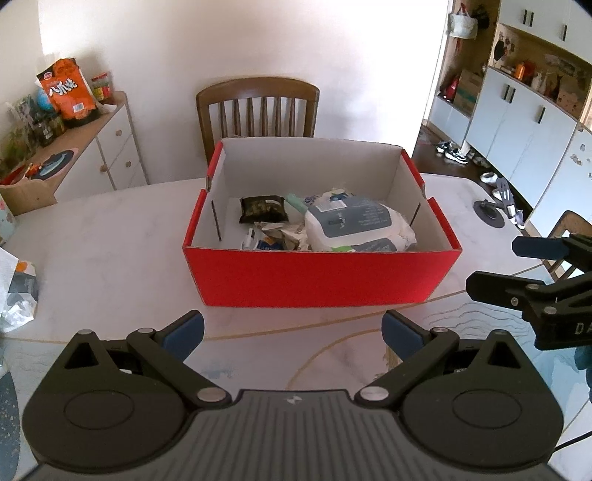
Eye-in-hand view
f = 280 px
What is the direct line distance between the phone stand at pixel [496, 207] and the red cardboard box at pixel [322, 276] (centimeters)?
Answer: 43.6
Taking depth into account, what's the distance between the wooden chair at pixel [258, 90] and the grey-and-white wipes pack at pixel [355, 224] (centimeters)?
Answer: 84.9
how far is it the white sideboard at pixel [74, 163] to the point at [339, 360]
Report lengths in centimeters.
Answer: 72.4
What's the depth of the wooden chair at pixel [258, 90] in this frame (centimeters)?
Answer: 90.3
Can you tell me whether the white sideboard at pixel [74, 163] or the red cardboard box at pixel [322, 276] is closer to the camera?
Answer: red cardboard box
